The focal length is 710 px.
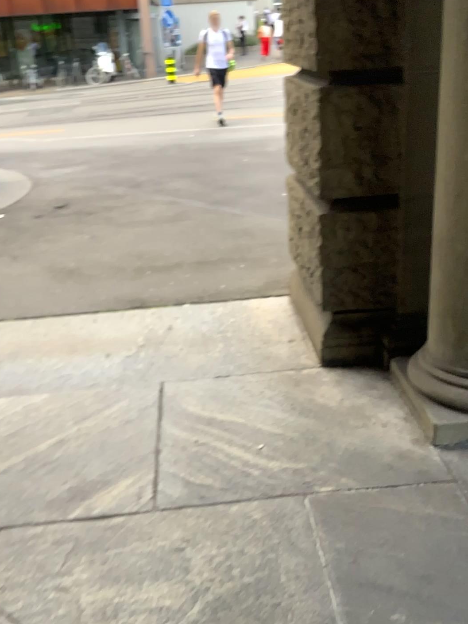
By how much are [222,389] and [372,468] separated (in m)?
0.84

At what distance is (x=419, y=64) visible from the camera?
2.81m

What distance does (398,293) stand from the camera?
3.16 meters

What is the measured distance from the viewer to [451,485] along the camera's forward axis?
234 cm

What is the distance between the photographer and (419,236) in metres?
3.05

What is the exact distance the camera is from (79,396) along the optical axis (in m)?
3.12

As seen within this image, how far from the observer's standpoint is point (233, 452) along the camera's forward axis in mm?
2626

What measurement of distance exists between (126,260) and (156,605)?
10.6 feet

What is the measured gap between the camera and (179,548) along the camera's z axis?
2.16 meters

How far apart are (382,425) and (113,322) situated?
1759 mm

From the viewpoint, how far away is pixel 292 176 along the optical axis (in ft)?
10.6

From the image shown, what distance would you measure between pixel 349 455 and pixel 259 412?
464 mm

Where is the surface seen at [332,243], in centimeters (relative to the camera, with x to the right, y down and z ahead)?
(43, -30, 308)

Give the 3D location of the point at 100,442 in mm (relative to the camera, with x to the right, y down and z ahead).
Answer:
(-511, 498, 2749)

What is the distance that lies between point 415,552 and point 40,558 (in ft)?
3.63

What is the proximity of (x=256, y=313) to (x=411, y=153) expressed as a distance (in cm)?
132

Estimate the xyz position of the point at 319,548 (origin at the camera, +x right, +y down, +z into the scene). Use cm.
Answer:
(25, 70, 211)

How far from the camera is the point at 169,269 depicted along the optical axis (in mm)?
4699
